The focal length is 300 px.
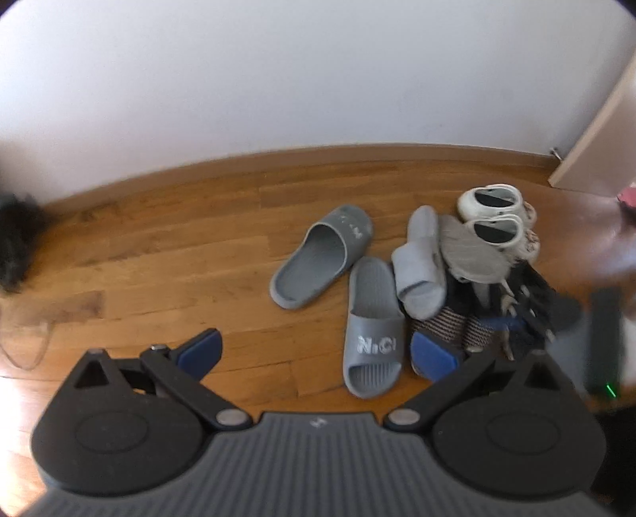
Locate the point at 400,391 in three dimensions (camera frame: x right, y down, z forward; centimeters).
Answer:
(13.5, 22.9, 41.8)

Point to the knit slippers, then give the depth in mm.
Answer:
[445,322], 410 mm

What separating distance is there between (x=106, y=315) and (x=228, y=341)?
24.7cm

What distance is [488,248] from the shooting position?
0.441 m

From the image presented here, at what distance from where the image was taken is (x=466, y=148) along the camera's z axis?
718mm

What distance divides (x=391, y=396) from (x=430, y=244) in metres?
0.259

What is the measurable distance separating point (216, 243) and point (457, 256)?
16.84 inches

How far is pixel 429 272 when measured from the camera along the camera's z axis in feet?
1.388

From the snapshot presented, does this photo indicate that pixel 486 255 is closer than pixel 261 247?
Yes

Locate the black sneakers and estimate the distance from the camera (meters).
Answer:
(533, 294), 0.441 meters

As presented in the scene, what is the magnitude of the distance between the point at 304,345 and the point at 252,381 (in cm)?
10.1

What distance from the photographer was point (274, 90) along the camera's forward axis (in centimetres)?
48.6

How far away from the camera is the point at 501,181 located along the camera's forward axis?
723 mm

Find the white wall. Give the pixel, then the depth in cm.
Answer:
(318, 80), 48.6 cm

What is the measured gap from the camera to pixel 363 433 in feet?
0.170

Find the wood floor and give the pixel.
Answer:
[159,255]

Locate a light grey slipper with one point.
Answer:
[419,265]

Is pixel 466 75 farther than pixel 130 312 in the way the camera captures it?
Yes

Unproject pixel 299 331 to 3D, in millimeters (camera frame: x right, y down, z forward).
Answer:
(-31, 127, 449)

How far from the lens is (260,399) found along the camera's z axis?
390 millimetres

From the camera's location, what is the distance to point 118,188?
534mm

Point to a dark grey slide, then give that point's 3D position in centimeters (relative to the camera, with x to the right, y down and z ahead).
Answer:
[322,257], at (0.7, 0.7, 48.5)
